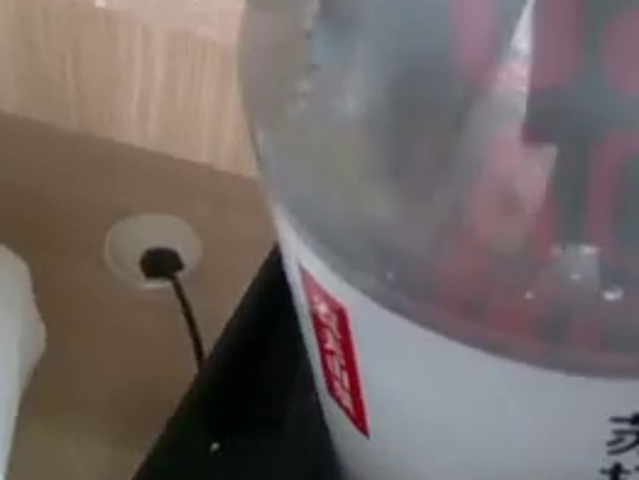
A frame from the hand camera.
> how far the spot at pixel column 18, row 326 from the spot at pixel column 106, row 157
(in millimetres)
About 169 mm apart.
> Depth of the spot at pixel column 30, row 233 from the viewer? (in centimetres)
Maybe 53.3 cm.
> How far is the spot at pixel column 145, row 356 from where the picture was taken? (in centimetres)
Maybe 49.5 cm.
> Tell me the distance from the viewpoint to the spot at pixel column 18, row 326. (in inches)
Roughly 17.1 in from the viewpoint.
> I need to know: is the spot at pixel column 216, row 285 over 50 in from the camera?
No.
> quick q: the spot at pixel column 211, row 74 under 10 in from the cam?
No.
